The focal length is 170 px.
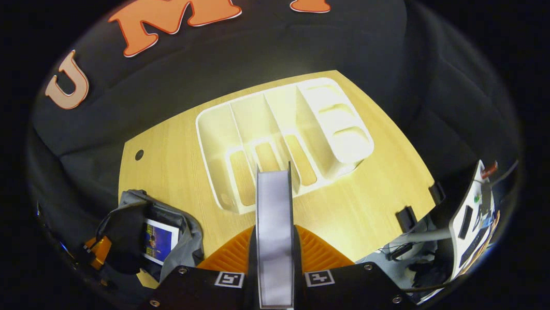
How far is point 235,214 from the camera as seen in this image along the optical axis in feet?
1.322

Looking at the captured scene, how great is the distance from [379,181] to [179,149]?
67.2 cm

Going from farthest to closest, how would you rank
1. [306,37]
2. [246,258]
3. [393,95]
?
1. [393,95]
2. [306,37]
3. [246,258]

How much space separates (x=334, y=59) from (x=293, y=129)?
45.9 cm

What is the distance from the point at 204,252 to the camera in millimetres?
352

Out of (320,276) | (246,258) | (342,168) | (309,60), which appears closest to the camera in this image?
(320,276)

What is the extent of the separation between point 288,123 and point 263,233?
40.1cm

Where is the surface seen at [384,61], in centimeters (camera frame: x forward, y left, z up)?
(61.3, -58.6, 57.4)

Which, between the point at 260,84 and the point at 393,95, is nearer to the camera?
the point at 260,84

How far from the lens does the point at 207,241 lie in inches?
14.52

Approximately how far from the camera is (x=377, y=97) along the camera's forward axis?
2.708 ft

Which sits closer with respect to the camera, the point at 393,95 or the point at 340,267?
the point at 340,267

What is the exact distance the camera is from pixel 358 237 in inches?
13.23

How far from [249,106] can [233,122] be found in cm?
6.6

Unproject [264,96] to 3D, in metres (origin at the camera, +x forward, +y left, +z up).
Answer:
(0.364, 0.022, 0.153)

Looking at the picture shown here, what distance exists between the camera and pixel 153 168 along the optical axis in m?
0.514

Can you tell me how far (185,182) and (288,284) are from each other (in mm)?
476

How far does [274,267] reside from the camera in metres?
0.108

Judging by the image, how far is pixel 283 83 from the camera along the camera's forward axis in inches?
25.58

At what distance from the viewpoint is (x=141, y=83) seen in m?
0.387

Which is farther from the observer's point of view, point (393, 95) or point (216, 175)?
point (393, 95)

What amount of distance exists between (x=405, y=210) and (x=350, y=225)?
7.10 inches

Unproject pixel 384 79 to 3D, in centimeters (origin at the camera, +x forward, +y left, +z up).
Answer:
(74.8, -66.4, 52.9)
